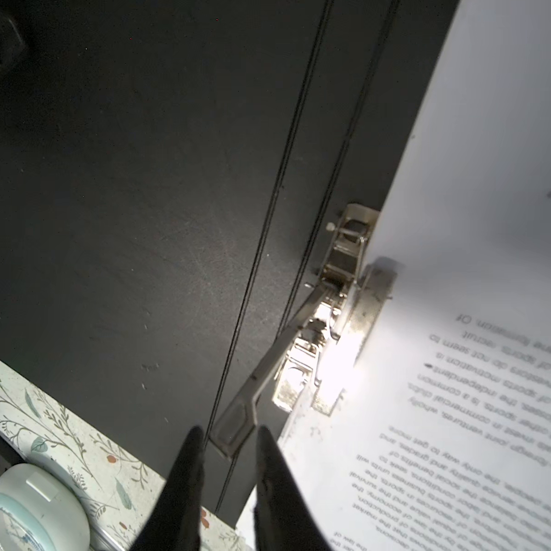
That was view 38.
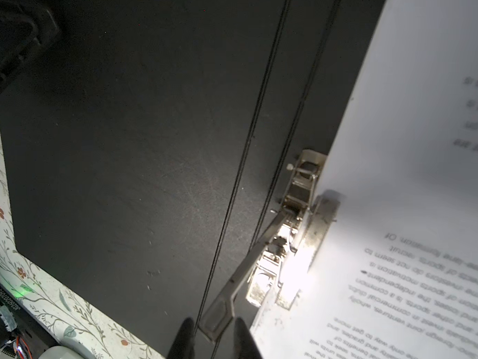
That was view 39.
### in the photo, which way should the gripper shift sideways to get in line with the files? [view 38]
Right.

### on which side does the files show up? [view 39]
Right.

